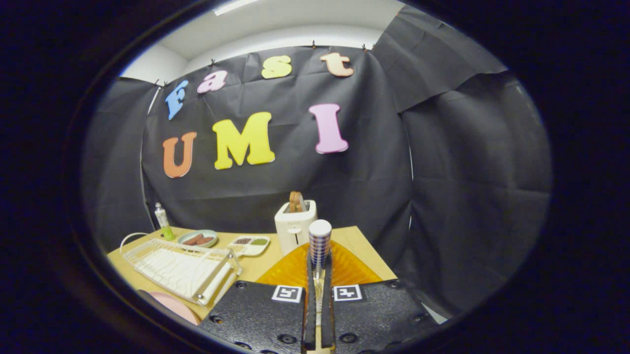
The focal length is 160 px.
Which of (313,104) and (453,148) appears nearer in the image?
(453,148)

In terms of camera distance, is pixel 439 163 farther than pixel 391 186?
No

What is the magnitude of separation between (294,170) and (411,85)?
2.641ft

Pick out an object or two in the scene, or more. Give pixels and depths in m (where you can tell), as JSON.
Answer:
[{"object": "small divided tray", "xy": [250, 244], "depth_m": 0.517}, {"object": "pink plate", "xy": [172, 305]}, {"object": "spoon", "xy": [319, 243], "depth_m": 0.092}, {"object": "white toaster", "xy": [294, 227], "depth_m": 0.409}, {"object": "ribbed orange basket", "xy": [344, 267]}, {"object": "green bottle", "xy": [164, 222]}]

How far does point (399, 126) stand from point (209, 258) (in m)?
1.10

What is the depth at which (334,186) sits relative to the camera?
2.571 feet

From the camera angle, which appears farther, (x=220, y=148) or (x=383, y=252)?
(x=383, y=252)

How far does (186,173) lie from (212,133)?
0.31 meters

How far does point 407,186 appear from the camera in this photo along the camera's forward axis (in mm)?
767

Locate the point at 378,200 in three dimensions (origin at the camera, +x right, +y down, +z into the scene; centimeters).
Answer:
(30.8, 12.2, 78.8)

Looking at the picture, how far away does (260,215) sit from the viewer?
0.74m

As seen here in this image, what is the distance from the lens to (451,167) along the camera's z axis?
0.48 meters

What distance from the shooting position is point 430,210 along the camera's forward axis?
624 mm

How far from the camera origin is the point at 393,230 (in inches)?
32.02

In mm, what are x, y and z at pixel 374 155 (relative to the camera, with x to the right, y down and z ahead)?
(285, -152, 784)

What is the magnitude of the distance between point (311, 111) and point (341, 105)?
0.548 feet

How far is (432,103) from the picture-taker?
0.48 metres

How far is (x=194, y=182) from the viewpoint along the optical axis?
691 mm
